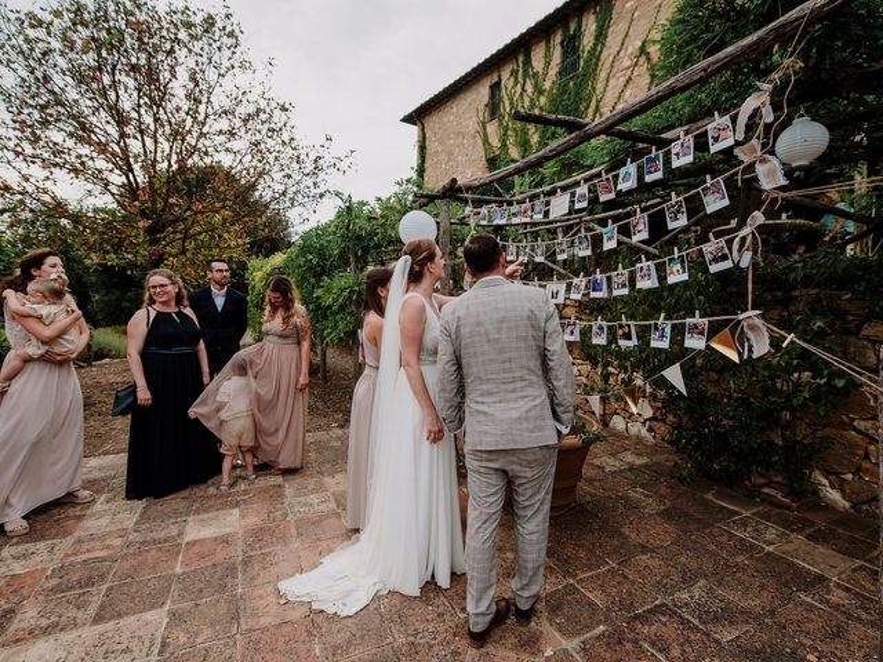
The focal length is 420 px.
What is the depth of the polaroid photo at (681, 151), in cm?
278.5
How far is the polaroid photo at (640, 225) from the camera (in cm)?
331.8
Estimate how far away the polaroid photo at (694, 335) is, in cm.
318.0
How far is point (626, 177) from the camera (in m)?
3.195
